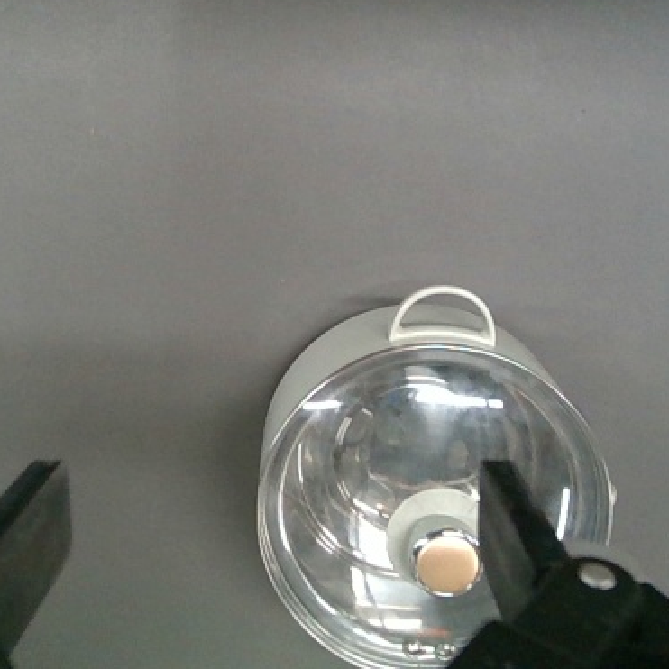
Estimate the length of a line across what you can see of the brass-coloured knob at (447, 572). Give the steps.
Real size ≈ 3.7 cm
Endpoints: (447, 532), (447, 595)
Size in the image = 595 − 532 = 63 px
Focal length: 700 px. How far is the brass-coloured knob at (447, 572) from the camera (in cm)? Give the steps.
Distance = focal length × real size / size in the image = 700 × 3.7 / 63 = 41.1 cm
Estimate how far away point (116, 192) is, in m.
0.58
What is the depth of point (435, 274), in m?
0.59
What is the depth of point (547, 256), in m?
0.58
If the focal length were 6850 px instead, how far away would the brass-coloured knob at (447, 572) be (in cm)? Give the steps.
Distance = focal length × real size / size in the image = 6850 × 3.7 / 63 = 402.3 cm
